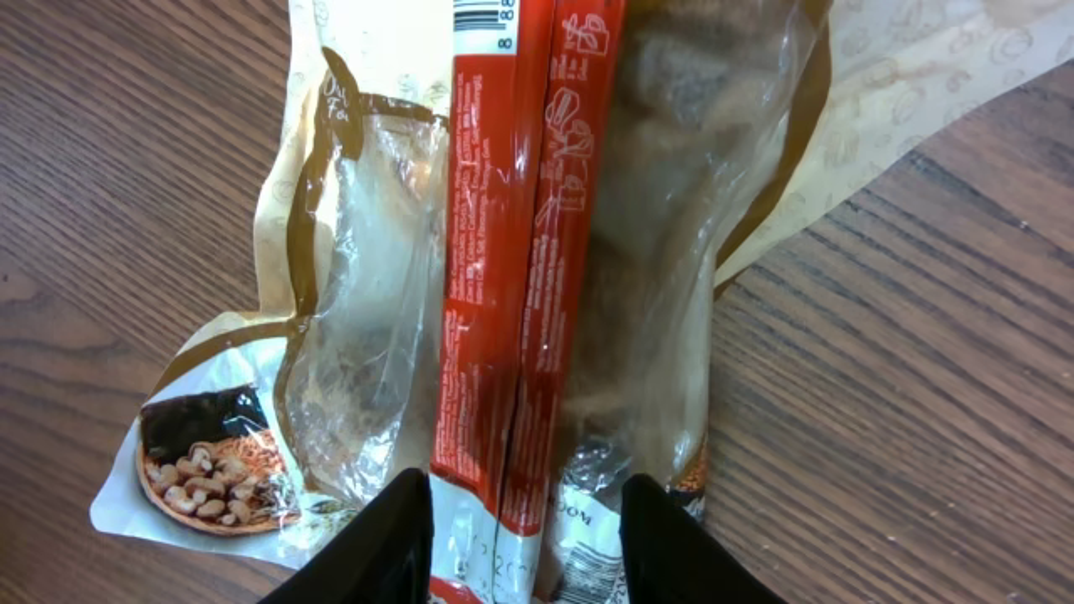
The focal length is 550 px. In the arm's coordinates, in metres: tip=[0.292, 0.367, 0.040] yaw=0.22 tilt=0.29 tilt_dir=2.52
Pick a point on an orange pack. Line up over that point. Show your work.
Orange pack: pixel (534, 47)
Spot straight below the gripper: (537, 481)
Gap right in the picture: about -0.001 m
Gap up in the picture: about 0.074 m
Picture right, in the arm's axes = (cos(yaw), sin(yaw)) = (cos(0.22), sin(0.22)) = (0.976, 0.218)
Picture up, in the arm's axes = (-sin(yaw), cos(yaw)) = (-0.218, 0.976)
Move = gap right * picture right + gap up * picture up = -0.001 * (0.976, 0.218) + 0.074 * (-0.218, 0.976) = (-0.017, 0.072) m
Target = tip + move = (0.292, 0.367) + (-0.017, 0.072) = (0.275, 0.439) m
Distance to move = sqrt((-0.017)^2 + 0.072^2) = 0.074 m
Lined up already (within 0.02 m)? 0.074 >= 0.02, so no
